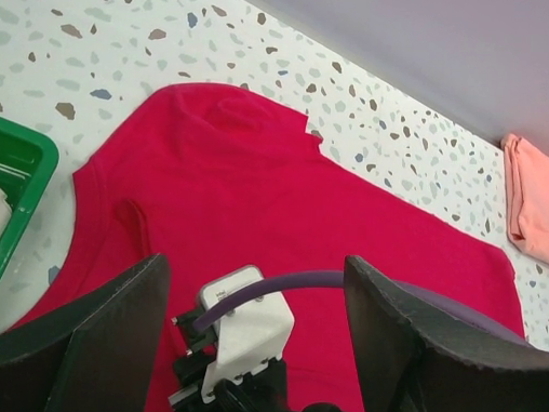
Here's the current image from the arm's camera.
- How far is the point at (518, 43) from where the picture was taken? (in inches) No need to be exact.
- around 23 in
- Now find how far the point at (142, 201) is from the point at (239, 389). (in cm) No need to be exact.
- around 23 cm
